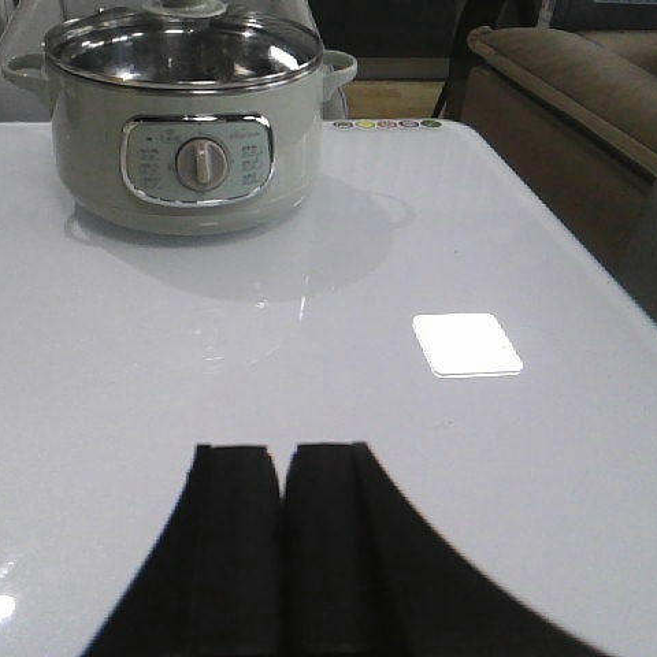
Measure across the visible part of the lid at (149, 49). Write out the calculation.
Real size ~ 23.1 cm
Edges: (45, 52), (321, 46)
Size in the image = sqrt((321 - 45)**2 + (52 - 46)**2) = 276 px
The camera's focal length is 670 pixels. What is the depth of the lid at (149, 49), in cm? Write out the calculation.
Distance from the camera = focal length * real size / size in the image = 670 * 23.1 / 276 = 56.1 cm
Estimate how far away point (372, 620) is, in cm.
8.0
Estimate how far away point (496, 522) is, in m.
0.373
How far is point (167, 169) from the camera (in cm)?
52.4
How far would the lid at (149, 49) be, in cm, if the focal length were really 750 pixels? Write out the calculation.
Distance from the camera = focal length * real size / size in the image = 750 * 23.1 / 276 = 62.8 cm
